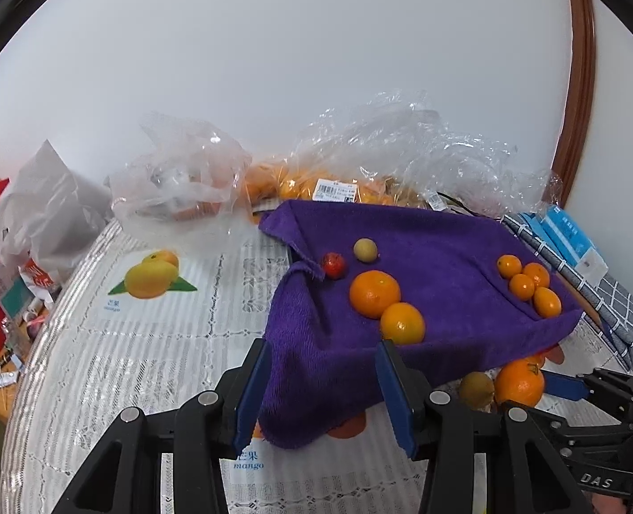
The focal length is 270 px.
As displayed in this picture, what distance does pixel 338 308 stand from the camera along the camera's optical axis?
0.218 m

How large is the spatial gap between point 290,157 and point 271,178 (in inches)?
1.69

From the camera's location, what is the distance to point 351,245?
0.977ft

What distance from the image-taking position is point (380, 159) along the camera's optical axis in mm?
413

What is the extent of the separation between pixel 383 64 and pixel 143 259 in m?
0.452

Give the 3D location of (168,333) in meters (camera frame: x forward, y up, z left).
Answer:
(0.180, -0.056, 0.113)

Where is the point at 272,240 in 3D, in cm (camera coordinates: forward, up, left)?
(30.0, 1.8, 4.9)

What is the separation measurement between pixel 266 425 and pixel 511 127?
68.8 centimetres

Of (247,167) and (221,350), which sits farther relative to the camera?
(247,167)

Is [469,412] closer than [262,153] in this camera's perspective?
Yes

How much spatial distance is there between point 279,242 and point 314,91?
0.265 meters

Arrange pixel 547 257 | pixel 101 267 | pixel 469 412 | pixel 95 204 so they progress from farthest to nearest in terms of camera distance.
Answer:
1. pixel 95 204
2. pixel 547 257
3. pixel 101 267
4. pixel 469 412

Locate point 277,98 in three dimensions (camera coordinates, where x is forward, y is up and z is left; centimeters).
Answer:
(37.9, 25.2, 6.2)

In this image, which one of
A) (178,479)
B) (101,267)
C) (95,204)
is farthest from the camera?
(95,204)

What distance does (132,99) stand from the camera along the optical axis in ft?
1.049

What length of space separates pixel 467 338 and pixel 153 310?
240mm

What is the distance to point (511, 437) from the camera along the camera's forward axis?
49 mm

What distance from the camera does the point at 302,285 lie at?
18.6 cm

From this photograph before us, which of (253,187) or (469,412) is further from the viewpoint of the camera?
(253,187)

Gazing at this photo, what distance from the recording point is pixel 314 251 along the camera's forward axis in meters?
0.279

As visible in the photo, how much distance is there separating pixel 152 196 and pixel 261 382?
9.01 inches

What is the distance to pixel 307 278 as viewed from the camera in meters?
0.201

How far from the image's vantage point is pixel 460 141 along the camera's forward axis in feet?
1.364
